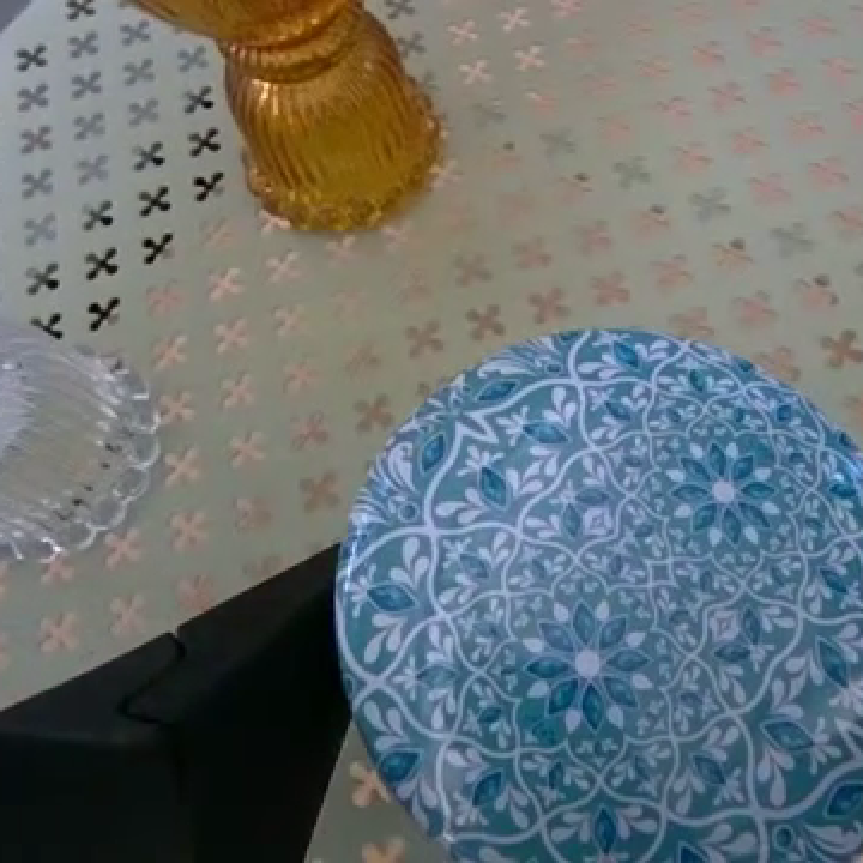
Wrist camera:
Query: To withdraw sideways from the amber holder seen at column 317, row 109, should the gripper move to the left or to the right? Format: JSON
Result: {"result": "right"}
Query: one word, left or right: which side of the amber holder seen at column 317, row 109 is the blue holder seen at column 638, row 598 on in the picture? Format: JSON
Result: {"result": "right"}
Query: Approaching the amber holder seen at column 317, row 109: gripper down or up in the image? Format: JSON
Result: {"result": "up"}
Query: Judging by the image, which way, down or up, should the amber holder seen at column 317, row 109 go to reach the blue holder seen at column 638, row 598? Format: JSON
Result: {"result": "down"}
Query: hey, quick one: if someone slid the blue holder seen at column 638, row 598 over to the amber holder seen at column 317, row 109, would it be getting closer to the camera or farther from it? Format: JSON
Result: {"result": "farther"}
